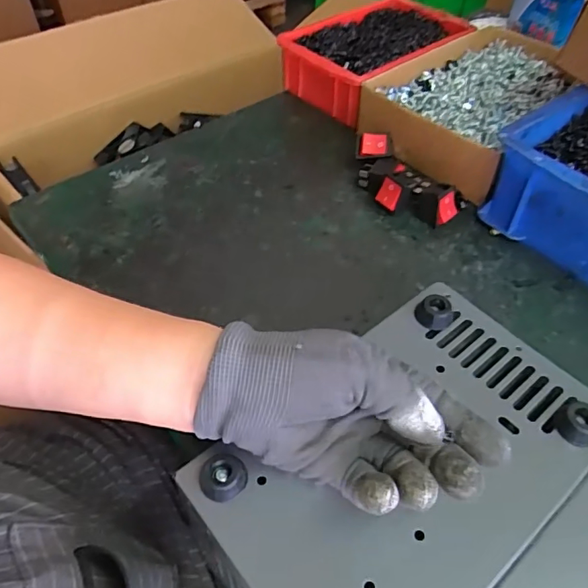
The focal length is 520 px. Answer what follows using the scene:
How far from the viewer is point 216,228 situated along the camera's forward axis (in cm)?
44.1

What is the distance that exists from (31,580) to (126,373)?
0.421 ft

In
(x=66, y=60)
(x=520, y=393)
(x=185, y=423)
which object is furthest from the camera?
(x=66, y=60)

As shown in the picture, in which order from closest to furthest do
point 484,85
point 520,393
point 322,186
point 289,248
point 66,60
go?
point 520,393 < point 289,248 < point 322,186 < point 484,85 < point 66,60

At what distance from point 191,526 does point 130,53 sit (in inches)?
28.91

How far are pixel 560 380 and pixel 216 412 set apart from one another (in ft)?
0.73

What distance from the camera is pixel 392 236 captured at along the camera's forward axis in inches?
17.34

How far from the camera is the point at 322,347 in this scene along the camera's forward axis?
251 millimetres

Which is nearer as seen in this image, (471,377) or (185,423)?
(185,423)

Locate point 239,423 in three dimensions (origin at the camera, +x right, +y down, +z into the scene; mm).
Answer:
(-27, 64, 255)

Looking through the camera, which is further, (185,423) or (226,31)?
(226,31)

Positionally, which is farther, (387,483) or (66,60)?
(66,60)

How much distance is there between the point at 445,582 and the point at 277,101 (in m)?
0.50

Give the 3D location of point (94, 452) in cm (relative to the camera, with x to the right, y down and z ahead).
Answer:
(-16.3, 13.0, 42.3)

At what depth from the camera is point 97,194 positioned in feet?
1.55

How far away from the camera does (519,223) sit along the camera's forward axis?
1.378 feet

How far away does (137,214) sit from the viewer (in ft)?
1.49

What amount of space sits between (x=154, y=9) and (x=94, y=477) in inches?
31.46

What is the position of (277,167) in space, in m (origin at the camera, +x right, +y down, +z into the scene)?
(-0.016, -0.122, 0.500)

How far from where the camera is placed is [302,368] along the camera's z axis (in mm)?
247

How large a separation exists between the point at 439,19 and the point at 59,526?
0.62 metres

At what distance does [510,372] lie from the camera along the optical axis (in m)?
0.34

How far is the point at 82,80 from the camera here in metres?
0.79
